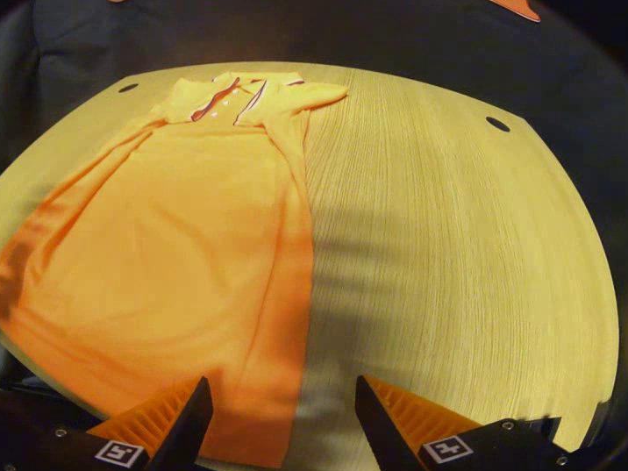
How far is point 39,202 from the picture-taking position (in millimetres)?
243

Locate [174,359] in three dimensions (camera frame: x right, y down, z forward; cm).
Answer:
(-9.0, 9.1, 15.1)

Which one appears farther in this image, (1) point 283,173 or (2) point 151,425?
(1) point 283,173

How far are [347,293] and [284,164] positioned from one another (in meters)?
0.155

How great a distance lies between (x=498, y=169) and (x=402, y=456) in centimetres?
39.1

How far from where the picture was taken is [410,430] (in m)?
0.080

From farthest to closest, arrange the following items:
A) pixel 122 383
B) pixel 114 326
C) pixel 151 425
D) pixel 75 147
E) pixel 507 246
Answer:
1. pixel 75 147
2. pixel 507 246
3. pixel 114 326
4. pixel 122 383
5. pixel 151 425

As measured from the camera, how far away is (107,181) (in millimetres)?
249

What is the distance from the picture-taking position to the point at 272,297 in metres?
0.187

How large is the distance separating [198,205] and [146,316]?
117 mm

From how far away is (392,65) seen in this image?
1.686 ft

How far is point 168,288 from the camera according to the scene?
7.20 inches

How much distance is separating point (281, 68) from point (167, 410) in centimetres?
65.2

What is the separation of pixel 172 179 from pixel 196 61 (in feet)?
1.917

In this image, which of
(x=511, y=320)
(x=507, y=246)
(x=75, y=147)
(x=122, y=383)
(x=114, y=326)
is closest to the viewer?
(x=122, y=383)

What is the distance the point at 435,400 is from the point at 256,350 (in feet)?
0.433

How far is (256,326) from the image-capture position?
17.2 centimetres

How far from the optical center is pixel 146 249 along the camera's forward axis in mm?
201

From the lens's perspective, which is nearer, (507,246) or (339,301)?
(339,301)

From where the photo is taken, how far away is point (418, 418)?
8.8cm

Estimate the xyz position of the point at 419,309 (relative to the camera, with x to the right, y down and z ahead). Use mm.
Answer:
(80, 59, 192)

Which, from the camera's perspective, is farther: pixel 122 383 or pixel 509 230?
pixel 509 230

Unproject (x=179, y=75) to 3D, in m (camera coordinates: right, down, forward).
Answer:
(-0.294, -0.444, 0.510)
